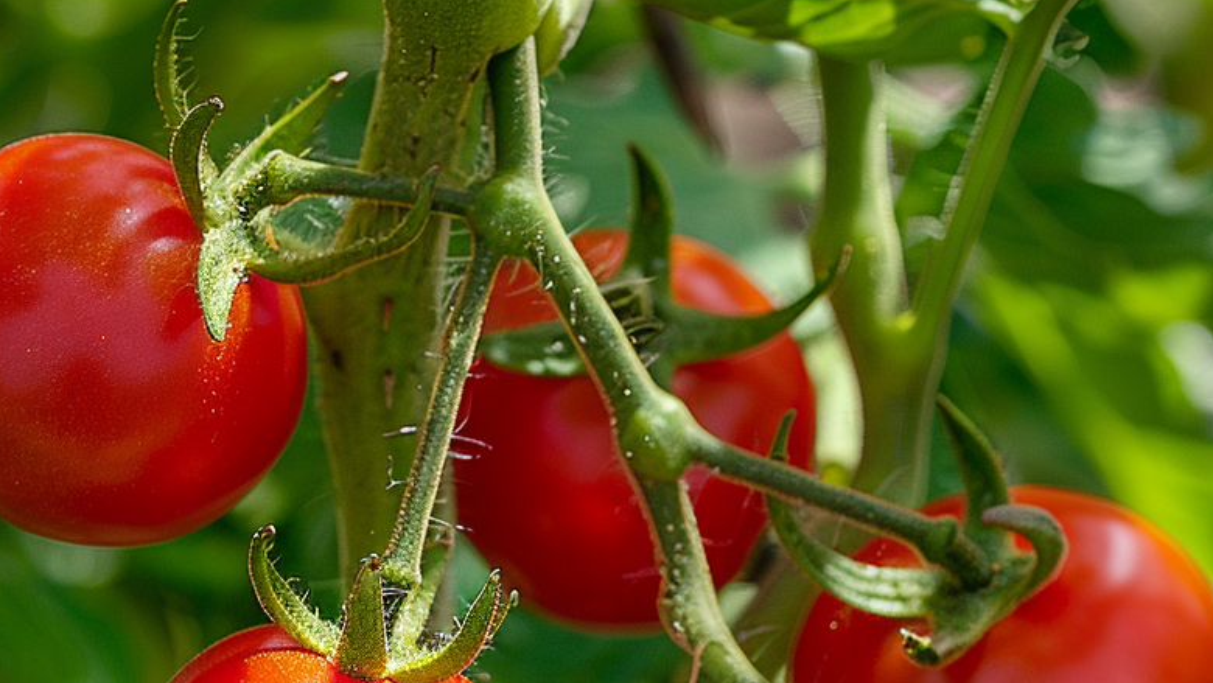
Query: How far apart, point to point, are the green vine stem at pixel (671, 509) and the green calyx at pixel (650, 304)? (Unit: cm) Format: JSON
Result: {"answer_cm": 5.4}
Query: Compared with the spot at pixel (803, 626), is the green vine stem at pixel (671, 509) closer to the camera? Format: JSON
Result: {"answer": true}
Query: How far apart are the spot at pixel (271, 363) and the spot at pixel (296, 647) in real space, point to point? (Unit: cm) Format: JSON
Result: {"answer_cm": 3.7}
